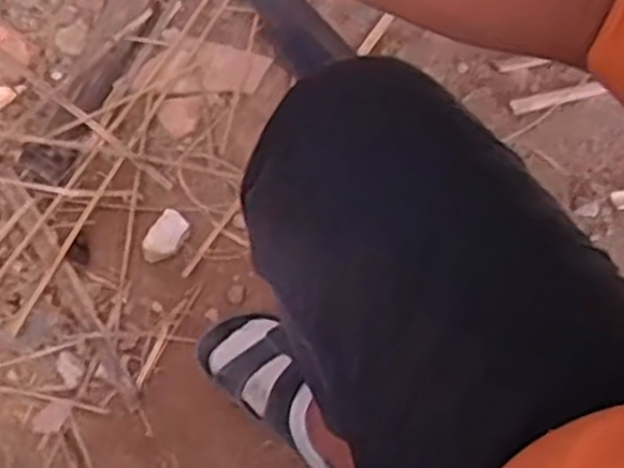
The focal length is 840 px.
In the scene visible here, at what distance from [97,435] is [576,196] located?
0.62 meters

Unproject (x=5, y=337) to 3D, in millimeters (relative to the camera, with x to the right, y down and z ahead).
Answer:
(-326, 110, 887)

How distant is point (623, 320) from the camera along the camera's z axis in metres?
0.55

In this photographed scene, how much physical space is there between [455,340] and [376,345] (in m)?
0.05

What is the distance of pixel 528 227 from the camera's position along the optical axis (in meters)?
0.54

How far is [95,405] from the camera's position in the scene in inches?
34.36

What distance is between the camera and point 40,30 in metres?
1.03

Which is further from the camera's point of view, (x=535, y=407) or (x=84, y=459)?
(x=84, y=459)

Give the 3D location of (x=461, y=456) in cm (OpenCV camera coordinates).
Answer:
(9.4, 14.0, 52.5)

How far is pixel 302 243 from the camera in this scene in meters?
0.53

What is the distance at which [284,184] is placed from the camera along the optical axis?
540mm

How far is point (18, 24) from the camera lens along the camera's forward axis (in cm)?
103.2

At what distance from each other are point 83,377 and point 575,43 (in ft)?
2.19

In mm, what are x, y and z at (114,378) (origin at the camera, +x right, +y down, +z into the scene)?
(-210, 153, 885)

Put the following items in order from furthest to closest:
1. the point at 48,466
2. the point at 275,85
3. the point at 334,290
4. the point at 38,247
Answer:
the point at 275,85
the point at 38,247
the point at 48,466
the point at 334,290

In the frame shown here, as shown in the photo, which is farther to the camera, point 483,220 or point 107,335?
point 107,335

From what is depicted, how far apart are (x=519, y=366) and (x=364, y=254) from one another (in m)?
0.12

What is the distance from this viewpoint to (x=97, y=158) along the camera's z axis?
3.184ft

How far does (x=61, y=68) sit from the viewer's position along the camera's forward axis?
40.12 inches

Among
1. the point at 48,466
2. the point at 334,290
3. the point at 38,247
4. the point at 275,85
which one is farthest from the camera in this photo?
the point at 275,85

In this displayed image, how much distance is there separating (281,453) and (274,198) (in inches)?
16.10

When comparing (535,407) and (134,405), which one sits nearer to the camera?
(535,407)

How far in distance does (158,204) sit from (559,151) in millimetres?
488
